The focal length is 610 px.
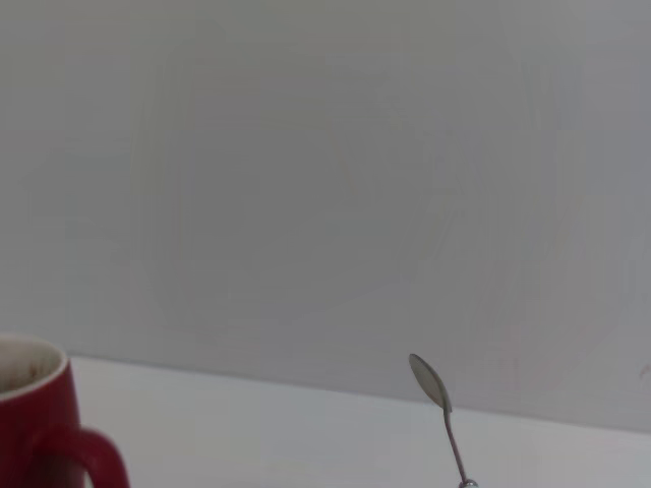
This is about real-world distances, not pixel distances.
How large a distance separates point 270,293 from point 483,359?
0.163 m

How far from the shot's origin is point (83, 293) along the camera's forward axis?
1.597ft

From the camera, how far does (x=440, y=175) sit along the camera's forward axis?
0.418 meters

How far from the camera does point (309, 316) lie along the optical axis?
45.9cm

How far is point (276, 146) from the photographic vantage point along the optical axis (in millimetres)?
432

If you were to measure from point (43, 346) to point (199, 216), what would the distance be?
0.193 meters

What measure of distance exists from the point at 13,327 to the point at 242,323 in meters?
0.194

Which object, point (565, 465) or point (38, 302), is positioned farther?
point (38, 302)

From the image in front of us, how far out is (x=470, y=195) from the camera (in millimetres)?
419

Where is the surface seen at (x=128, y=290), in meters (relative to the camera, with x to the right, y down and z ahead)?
(-0.158, 0.035, 0.479)

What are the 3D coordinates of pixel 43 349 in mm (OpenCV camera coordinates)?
(-128, 46, 276)

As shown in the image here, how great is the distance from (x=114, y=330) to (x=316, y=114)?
0.236 meters

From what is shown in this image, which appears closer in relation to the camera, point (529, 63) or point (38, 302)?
point (529, 63)

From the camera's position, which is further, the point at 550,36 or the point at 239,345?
the point at 239,345

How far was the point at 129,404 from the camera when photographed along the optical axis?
0.422 meters

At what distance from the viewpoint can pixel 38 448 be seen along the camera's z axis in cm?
22.5

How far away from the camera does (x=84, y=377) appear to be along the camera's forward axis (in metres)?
0.461

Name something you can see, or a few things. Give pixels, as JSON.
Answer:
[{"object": "spoon", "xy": [430, 381]}]
